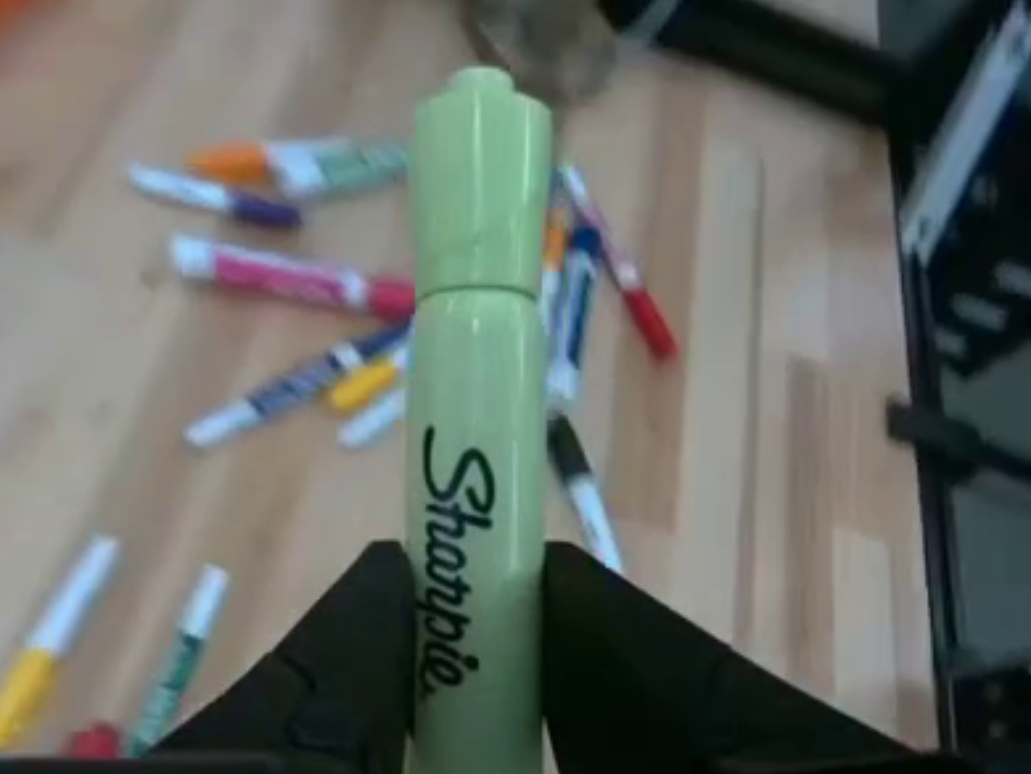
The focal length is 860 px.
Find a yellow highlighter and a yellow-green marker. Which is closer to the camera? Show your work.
Yellow highlighter: at (374, 379), depth ≈ 40.5 cm
Yellow-green marker: at (479, 151), depth ≈ 9.0 cm
Depths: 9.0 < 40.5
Closer: yellow-green marker
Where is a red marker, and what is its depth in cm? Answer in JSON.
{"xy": [643, 310], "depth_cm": 46.2}
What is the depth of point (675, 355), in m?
0.47
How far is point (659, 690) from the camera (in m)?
0.07
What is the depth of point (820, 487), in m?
0.45
